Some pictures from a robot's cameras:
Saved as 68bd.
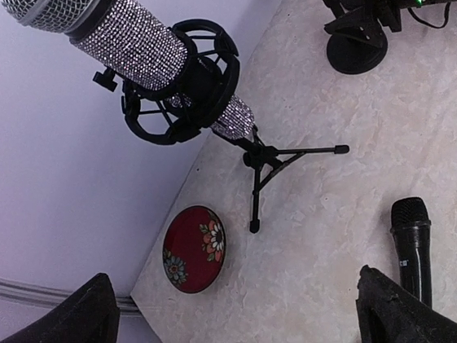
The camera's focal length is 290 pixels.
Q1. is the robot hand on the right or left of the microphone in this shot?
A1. Left.

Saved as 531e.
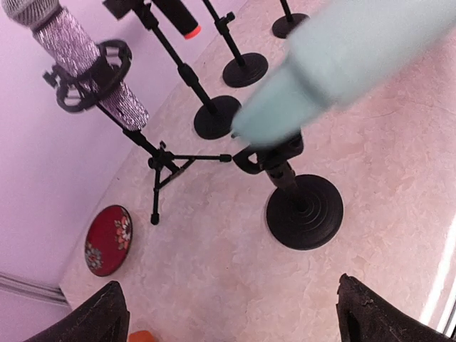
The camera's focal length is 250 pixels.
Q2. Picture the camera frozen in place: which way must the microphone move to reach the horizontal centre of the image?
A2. Right.

